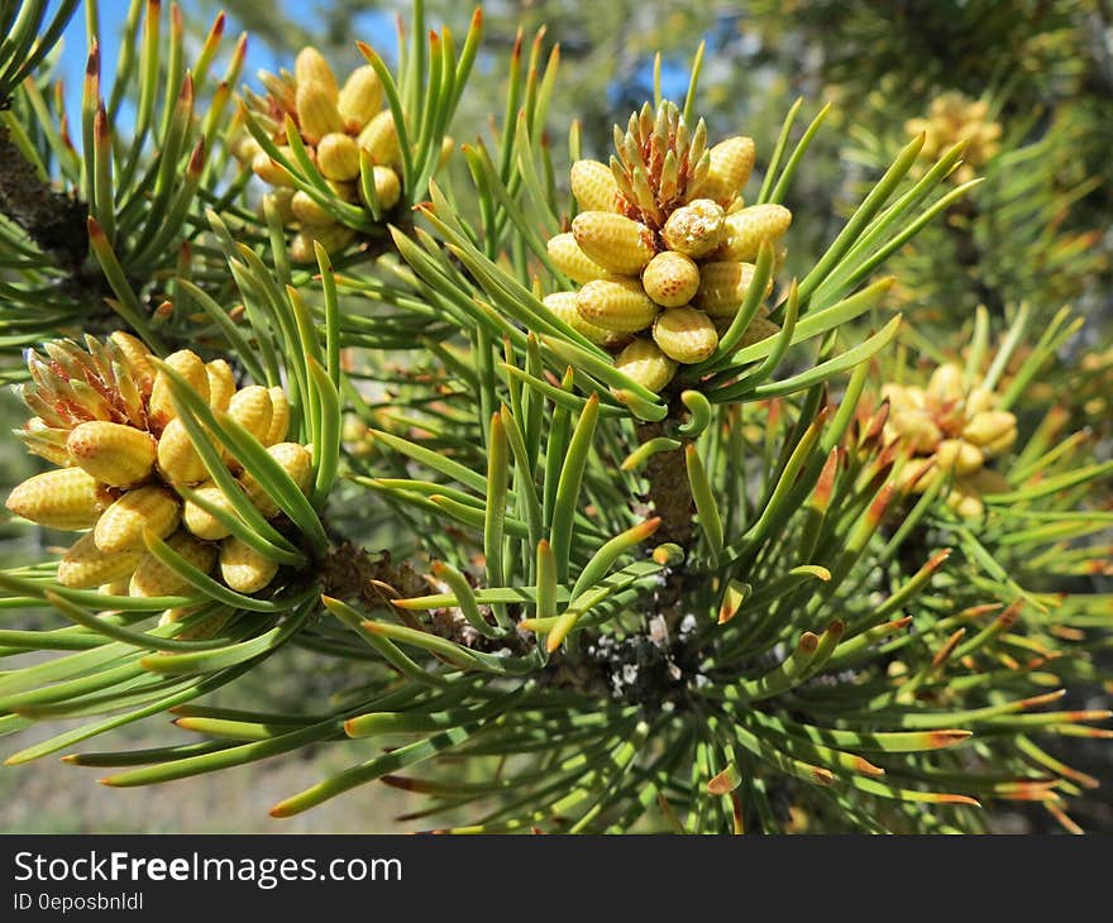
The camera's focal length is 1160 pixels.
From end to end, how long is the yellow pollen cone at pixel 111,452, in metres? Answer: 0.011
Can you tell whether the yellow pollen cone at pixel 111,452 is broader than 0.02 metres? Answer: no
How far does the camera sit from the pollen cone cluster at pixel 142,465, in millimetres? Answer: 142
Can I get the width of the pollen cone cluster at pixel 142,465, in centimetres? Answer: 3.4
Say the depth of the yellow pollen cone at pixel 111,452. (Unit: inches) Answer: 5.4
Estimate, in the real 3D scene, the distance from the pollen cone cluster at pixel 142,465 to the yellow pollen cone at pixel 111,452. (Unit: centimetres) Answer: 0.5
